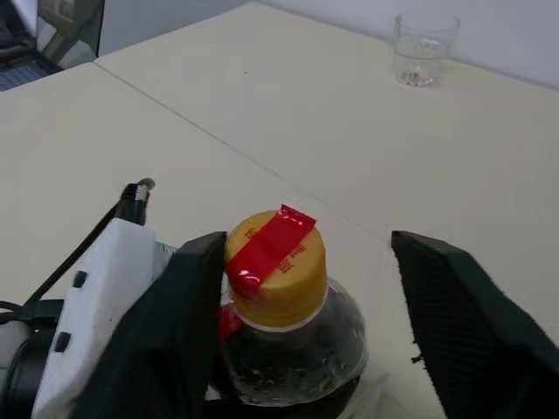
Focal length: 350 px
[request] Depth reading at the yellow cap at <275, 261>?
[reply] The scene depth at the yellow cap at <275, 261> is 8.8cm.
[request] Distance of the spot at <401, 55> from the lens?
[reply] From the viewpoint of this photo, the spot at <401, 55> is 48.1cm away.
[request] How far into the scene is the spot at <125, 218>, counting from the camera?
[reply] The spot at <125, 218> has a depth from the camera of 12.6cm.
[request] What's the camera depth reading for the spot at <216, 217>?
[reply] The estimated depth of the spot at <216, 217> from the camera is 33.6cm.
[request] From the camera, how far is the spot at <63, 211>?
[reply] From where the picture was taken, the spot at <63, 211> is about 34.8cm away.
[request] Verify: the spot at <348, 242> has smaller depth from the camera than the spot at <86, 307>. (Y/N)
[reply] N.
